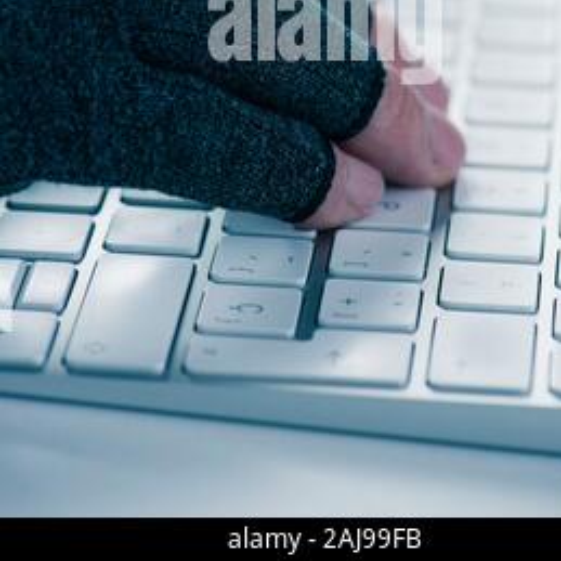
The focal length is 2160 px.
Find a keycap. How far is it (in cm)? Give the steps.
Pixel: (306, 358)
Endpoints: (187, 358), (410, 360)
Size in the image = √((410 − 187)² + (360 − 358)²) = 223 px
Physical size ≈ 3.4 cm
Depth = focal length × physical size / size in the image = 2160 × 3.4 / 223 = 32.9 cm
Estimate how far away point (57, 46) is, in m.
0.34
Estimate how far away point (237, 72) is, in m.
0.35
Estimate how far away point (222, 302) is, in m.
0.34
